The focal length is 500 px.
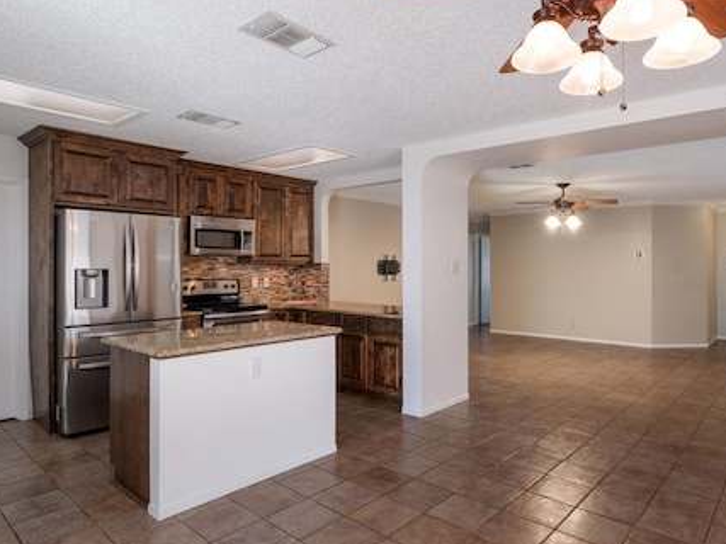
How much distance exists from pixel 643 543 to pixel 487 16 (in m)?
2.59

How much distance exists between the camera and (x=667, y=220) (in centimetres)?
788

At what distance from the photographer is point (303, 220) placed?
6.26 m

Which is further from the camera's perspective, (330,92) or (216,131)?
(216,131)

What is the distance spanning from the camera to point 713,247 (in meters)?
8.44

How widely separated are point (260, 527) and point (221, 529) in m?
0.20

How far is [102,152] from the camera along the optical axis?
14.3 ft

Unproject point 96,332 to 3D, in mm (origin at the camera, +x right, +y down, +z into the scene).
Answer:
(-2166, 491, 4261)

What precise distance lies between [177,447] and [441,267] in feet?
8.88

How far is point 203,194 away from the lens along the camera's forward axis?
535 cm

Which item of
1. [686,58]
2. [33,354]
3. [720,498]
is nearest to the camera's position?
[686,58]

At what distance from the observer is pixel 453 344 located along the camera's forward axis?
480 centimetres

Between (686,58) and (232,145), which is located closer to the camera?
(686,58)

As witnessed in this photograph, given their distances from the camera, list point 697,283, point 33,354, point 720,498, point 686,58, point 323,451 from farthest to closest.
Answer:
point 697,283, point 33,354, point 323,451, point 720,498, point 686,58

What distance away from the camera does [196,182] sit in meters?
5.29

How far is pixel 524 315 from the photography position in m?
9.39

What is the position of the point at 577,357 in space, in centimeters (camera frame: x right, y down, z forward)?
(315, 125, 711)

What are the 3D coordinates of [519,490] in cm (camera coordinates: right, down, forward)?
(95, 131, 296)

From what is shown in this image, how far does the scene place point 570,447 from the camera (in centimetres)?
362

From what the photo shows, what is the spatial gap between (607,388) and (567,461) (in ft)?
7.70

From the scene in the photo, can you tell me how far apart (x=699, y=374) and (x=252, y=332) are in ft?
18.3

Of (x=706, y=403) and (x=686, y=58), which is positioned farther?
(x=706, y=403)

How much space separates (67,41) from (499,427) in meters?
3.85
